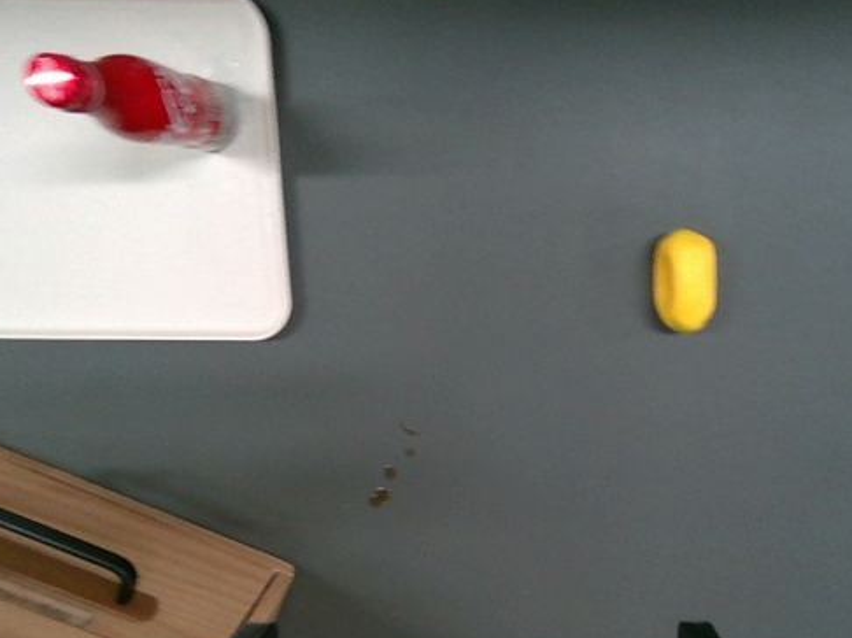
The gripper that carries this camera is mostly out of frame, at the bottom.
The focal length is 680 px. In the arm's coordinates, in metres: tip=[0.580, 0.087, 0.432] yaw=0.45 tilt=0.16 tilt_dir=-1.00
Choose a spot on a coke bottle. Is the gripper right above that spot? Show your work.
Coke bottle: pixel (148, 104)
Where the gripper would land: (493, 320)
Gap right in the image ≈ -0.205 m
Gap up in the image ≈ 0.159 m
Image right, in the arm's axes = (cos(yaw), sin(yaw)) = (cos(0.45), sin(0.45)) = (0.900, 0.435)
Image up, in the arm's axes = (-sin(yaw), cos(yaw)) = (-0.435, 0.900)
Move = gap right × image right + gap up × image up = -0.205 × (0.900, 0.435) + 0.159 × (-0.435, 0.900) = (-0.254, 0.054) m
New position = tip + move = (0.580, 0.087) + (-0.254, 0.054) = (0.326, 0.141) m
Length of the move = √((-0.254)² + 0.054²) = 0.260 m
Lined up (within 0.02 m)? 0.260 ≥ 0.02, so no
